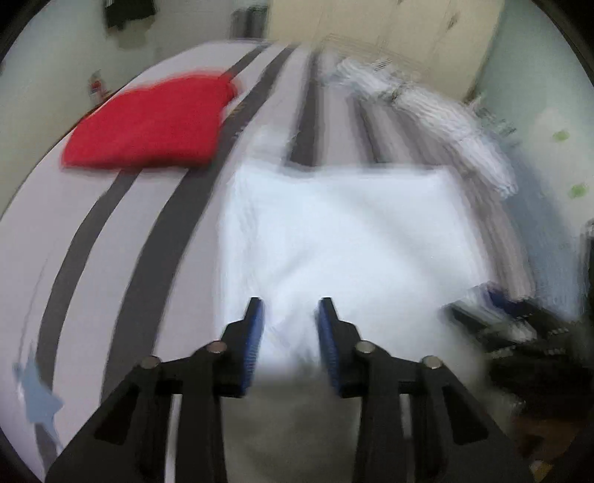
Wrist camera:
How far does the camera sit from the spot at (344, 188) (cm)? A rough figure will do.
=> about 22 cm
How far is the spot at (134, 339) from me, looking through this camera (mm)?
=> about 122 mm
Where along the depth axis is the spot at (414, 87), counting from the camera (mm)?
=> about 550 mm
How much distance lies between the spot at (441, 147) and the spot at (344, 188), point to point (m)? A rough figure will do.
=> about 0.32 m
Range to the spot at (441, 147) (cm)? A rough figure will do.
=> about 36 cm
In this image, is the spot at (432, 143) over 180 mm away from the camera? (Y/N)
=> Y
